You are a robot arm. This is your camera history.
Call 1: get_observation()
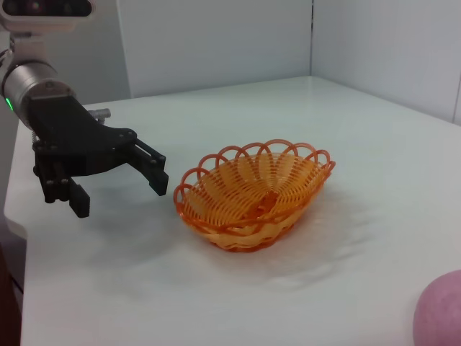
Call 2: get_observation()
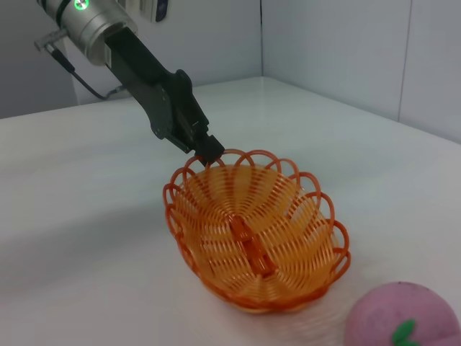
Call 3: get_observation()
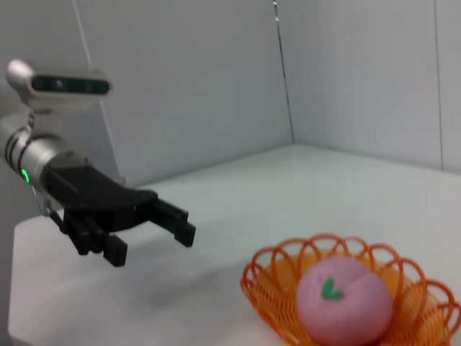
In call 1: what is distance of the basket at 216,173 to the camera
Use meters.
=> 0.42 m
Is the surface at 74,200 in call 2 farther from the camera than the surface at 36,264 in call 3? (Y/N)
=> N
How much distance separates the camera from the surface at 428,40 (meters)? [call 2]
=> 0.58 m
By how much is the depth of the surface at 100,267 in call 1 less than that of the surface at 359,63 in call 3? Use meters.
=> 0.40 m
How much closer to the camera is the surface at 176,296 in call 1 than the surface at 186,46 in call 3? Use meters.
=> 0.55 m
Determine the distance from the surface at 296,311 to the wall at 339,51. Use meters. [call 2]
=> 0.55 m
